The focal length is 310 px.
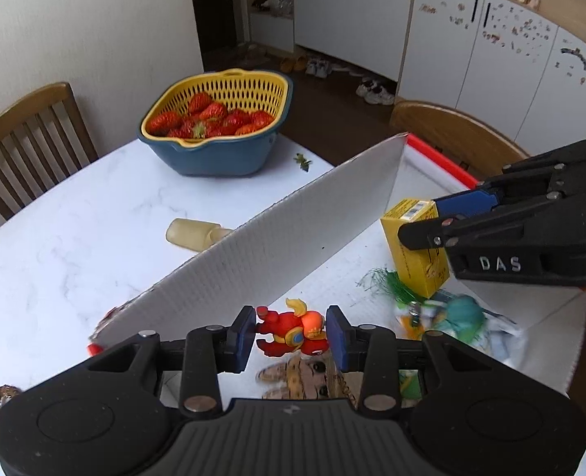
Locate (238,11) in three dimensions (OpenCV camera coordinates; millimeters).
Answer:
(-509, -2144, 2289)

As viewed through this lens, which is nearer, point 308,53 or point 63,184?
point 63,184

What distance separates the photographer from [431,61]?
143.3 cm

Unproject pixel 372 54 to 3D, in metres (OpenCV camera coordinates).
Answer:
(0.527, -1.220, 1.723)

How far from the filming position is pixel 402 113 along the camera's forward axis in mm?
468

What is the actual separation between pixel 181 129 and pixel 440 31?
1.673m

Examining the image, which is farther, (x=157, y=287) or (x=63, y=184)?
(x=63, y=184)

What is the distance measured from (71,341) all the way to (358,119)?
1.871 meters

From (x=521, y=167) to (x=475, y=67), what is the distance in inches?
63.88

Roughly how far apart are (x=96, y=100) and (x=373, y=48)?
166.7 centimetres

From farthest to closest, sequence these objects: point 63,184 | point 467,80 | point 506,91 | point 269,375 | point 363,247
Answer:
point 467,80
point 506,91
point 63,184
point 363,247
point 269,375

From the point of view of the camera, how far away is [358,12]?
5.128 ft

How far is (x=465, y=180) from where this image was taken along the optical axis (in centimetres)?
21.2

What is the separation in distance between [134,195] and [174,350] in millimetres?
319

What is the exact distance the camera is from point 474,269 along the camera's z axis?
0.389 ft

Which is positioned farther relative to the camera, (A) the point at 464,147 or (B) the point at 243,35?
(B) the point at 243,35

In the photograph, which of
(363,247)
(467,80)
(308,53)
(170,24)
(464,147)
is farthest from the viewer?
(308,53)

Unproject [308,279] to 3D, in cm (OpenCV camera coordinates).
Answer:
(1.4, 3.8, 28.0)

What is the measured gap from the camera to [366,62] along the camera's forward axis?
1805mm

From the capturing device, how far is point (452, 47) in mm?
1272

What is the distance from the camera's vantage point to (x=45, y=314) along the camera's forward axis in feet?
0.822

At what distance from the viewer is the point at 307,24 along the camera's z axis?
76.18 inches

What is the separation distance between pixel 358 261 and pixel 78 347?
294 millimetres
